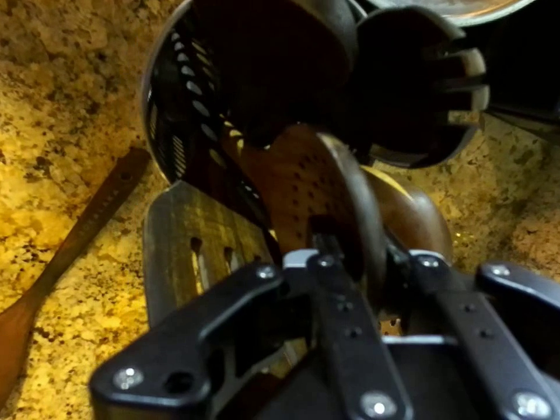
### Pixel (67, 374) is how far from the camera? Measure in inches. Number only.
16.6

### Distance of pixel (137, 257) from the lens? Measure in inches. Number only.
15.6

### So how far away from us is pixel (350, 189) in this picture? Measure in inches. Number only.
5.6

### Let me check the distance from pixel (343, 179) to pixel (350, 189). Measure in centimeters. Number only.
0.5

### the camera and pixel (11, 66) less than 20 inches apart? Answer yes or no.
Yes.

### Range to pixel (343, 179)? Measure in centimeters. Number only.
14.6

